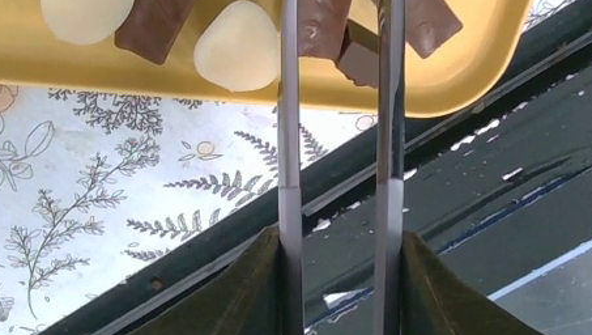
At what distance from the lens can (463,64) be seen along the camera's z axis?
0.24 m

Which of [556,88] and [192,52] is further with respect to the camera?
[556,88]

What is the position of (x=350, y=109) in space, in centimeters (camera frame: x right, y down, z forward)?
(2.4, -2.4, 23.5)

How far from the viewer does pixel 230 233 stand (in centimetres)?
29.6

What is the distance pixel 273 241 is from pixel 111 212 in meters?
0.17

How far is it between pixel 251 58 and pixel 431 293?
0.14 m

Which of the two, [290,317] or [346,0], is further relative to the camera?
[346,0]

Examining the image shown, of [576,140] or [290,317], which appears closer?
[290,317]

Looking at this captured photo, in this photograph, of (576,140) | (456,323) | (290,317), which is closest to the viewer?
(456,323)

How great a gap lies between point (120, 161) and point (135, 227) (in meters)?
0.04

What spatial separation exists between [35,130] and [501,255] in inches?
9.93

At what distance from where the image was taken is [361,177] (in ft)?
0.93

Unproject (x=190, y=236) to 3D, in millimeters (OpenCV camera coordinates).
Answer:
(-52, 34, 289)

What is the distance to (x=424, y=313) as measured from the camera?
94 mm

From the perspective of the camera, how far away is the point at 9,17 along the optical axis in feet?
0.70

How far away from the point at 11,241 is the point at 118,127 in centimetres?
8.3

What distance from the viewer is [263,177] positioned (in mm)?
273

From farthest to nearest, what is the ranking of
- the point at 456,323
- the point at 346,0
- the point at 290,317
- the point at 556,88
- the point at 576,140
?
the point at 576,140 → the point at 556,88 → the point at 346,0 → the point at 290,317 → the point at 456,323

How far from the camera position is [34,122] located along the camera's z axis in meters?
0.24

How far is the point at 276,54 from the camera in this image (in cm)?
21.2

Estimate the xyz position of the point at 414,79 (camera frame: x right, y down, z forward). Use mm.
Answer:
(52, -38, 241)

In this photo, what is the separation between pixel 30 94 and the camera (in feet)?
0.77

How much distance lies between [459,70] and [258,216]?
0.12m
